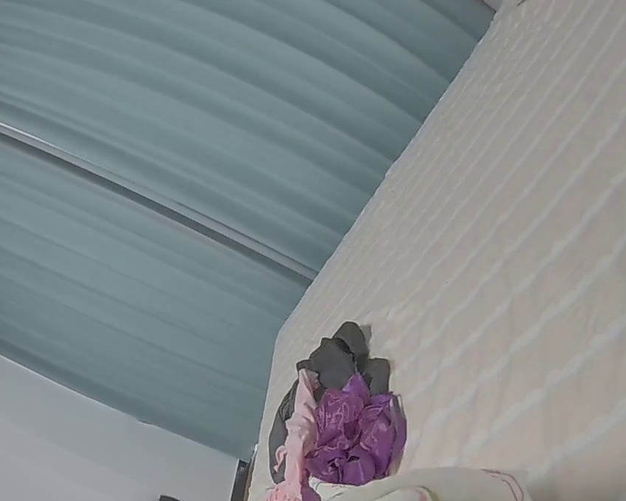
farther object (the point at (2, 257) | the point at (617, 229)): The point at (2, 257).
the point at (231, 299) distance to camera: 1.93 m.
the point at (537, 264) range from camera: 0.48 m.
